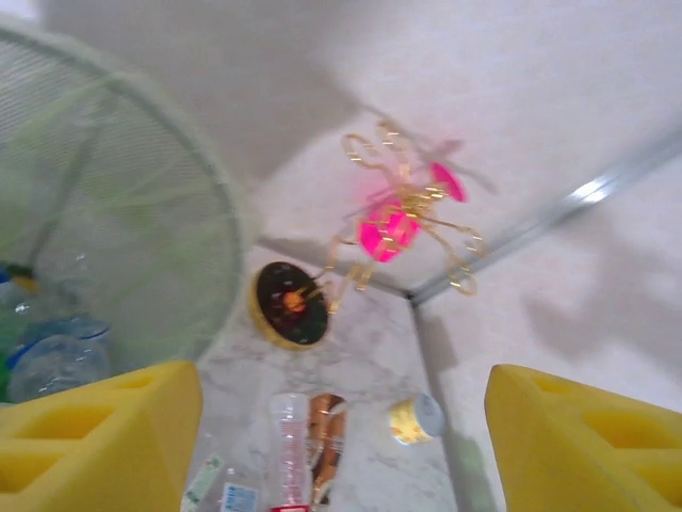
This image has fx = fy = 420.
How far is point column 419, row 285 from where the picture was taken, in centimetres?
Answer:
It's roughly 98.5 centimetres from the lens.
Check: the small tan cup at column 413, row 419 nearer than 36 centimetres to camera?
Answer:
nope
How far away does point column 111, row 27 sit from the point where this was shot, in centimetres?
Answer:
About 43.4 centimetres.
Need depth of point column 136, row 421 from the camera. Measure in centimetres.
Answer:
Roughly 6.9 centimetres from the viewpoint.
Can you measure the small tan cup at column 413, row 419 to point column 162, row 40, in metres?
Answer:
Best guess: 0.639 metres.
